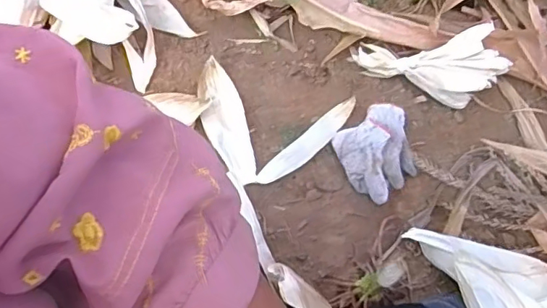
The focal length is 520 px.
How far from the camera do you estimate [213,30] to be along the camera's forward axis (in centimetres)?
101.2

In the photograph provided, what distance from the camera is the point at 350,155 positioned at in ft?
2.894

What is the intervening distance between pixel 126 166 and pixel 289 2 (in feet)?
2.600

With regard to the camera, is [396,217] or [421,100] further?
[421,100]

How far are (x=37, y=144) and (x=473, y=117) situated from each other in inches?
34.35

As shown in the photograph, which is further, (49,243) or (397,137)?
(397,137)

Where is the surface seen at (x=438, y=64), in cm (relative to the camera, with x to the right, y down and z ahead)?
(29.6, -16.0, 92.9)

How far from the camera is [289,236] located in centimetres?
85.1

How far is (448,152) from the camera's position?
0.907 metres

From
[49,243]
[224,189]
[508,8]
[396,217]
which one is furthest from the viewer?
[508,8]

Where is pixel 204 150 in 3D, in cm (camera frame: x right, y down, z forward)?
(-3.8, -0.2, 28.6)

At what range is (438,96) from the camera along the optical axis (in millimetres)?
931

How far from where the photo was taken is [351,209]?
87.7 cm

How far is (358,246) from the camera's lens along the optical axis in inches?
33.76

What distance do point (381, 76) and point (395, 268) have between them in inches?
16.80

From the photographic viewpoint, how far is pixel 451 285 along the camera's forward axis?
2.726 feet

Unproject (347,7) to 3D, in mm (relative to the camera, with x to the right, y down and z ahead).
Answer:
(143, -283, 1003)

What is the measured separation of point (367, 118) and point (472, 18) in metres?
0.334

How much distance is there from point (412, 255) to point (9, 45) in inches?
28.79

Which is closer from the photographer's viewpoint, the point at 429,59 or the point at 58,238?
the point at 58,238

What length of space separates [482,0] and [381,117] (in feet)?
1.169

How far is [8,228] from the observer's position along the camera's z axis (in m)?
0.201

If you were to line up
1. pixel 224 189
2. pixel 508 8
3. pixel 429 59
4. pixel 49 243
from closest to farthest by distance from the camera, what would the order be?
pixel 49 243 < pixel 224 189 < pixel 429 59 < pixel 508 8
